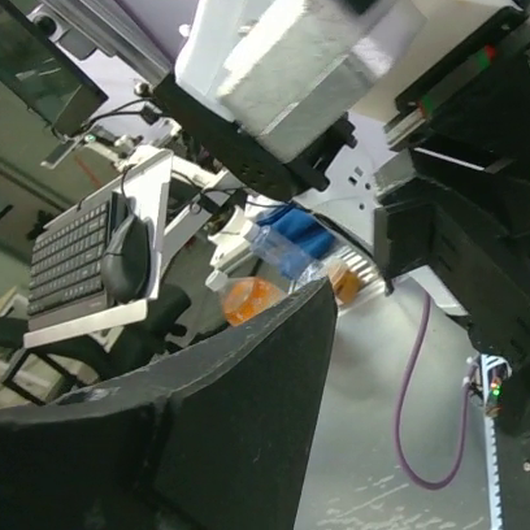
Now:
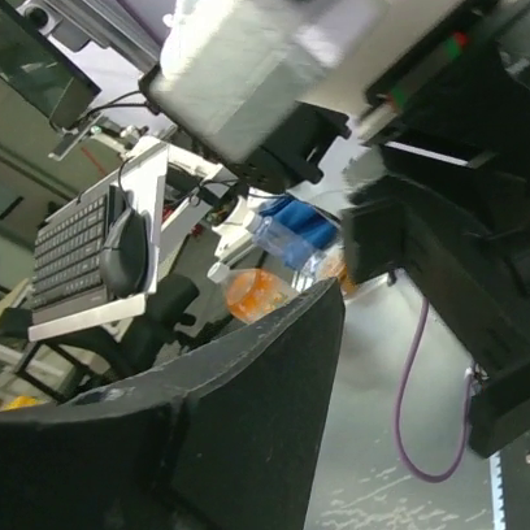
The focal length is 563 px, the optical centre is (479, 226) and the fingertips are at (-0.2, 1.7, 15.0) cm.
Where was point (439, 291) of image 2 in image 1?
[464, 287]
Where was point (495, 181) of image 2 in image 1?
[510, 186]
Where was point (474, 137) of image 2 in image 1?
[495, 143]
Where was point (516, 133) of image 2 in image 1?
out of view
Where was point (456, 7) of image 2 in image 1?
[486, 22]
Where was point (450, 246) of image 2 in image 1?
[480, 242]
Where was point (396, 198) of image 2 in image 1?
[425, 198]
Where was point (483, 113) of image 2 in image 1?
[502, 121]
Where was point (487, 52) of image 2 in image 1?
[516, 64]
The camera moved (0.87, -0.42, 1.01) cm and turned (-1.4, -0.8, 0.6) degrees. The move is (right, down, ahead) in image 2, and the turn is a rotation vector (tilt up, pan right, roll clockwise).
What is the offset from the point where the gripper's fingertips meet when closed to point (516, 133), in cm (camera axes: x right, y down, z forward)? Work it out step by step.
Same point in image 1: out of view, so can't triangulate
Depth ≈ 18.1 cm
Right of the camera = (x − centre x) × depth / focal length = (516 − 479) × 18.1 / 563 = 1.2 cm
Down from the camera = (y − centre y) × depth / focal length = (133 − 226) × 18.1 / 563 = -3.0 cm
Offset = (right, down, depth) − fingertips = (1.2, -3.0, 18.1) − (-0.2, 1.7, 15.0) = (1.4, -4.7, 3.1) cm
Between the fingers? no
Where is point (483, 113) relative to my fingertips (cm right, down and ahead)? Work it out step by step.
Same point in image 1: (502, 121)
Lens distortion: small
Without the rotation = (502, 121) rotated by (1.4, 0.8, -0.6) degrees = (509, 106)
Shift in x = 509 − 483 = 26 px
Pixels from centre = 509 − 479 = 30 px
Depth = (focal length × move right − pixels from centre × move ahead) / shift = (563 × 0.87 − 30 × 1.01) / 26 = (489.81 − 30.3) / 26 = 459.51 / 26 = 17.7 cm
Right of the camera = (x − centre x) × depth / focal length = (483 − 479) × 17.7 / 563 = 0.1 cm
Down from the camera = (y − centre y) × depth / focal length = (113 − 226) × 17.7 / 563 = -3.6 cm
Offset = (right, down, depth) − fingertips = (0.1, -3.6, 17.7) − (-0.2, 1.7, 15.0) = (0.3, -5.3, 2.7) cm
Between the fingers? no
